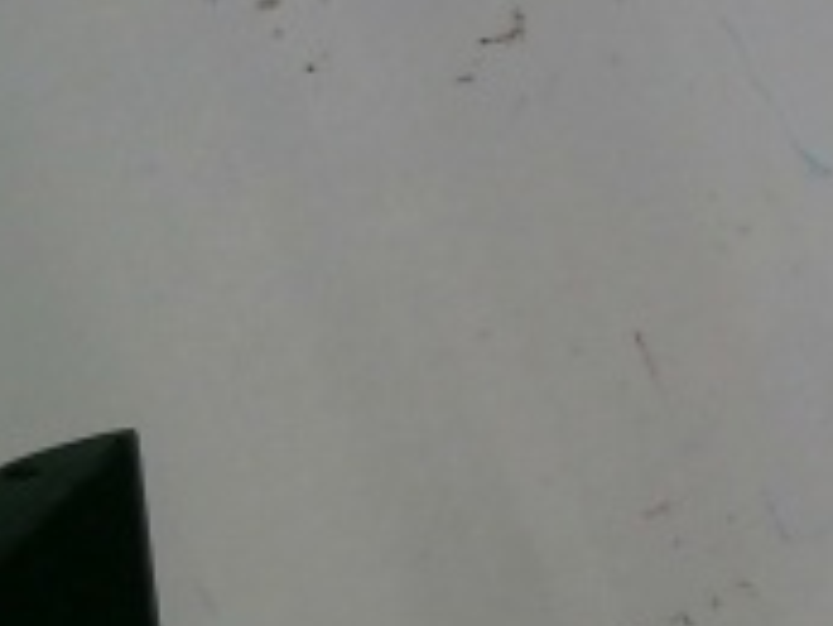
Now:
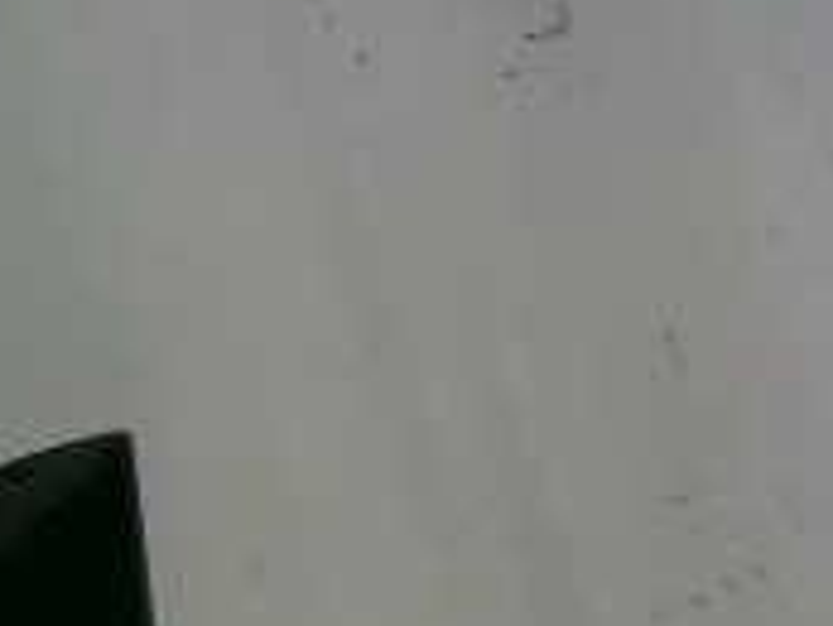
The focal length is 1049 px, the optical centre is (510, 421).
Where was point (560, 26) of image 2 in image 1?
[515, 31]
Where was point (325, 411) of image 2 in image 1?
[277, 429]
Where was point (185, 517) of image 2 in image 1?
hidden
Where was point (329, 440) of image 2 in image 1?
[282, 459]
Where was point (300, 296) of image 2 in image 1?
[250, 309]
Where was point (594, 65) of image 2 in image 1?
[551, 68]
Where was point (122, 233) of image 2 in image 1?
[62, 250]
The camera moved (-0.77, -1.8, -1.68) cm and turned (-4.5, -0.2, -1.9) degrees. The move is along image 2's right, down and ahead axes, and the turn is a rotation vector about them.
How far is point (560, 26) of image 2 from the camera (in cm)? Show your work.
In image 1: (515, 31)
Lens distortion: small
Corrected for the turn = (515, 31) rotated by (4.5, 0.2, 1.9) degrees = (534, -65)
Disparity in y = -65 - 26 = -91 px
Pixels from centre = -65 - 421 = -486 px
Depth = (focal length * move down - pixels from centre * move ahead) / disparity = (1049 * (-1.8) - (-486) * (-1.68)) / (-91) = (-1888.2 - 816.48) / (-91) = -2704.68 / (-91) = 29.7 cm
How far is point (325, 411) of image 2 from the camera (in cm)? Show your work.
In image 1: (277, 429)
Lens distortion: small
Corrected for the turn = (277, 429) rotated by (4.5, 0.2, 1.9) degrees = (281, 339)
Disparity in y = 339 - 411 = -72 px
Pixels from centre = 339 - 421 = -82 px
Depth = (focal length * move down - pixels from centre * move ahead) / disparity = (1049 * (-1.8) - (-82) * (-1.68)) / (-72) = (-1888.2 - 137.76) / (-72) = -2025.96 / (-72) = 28.1 cm
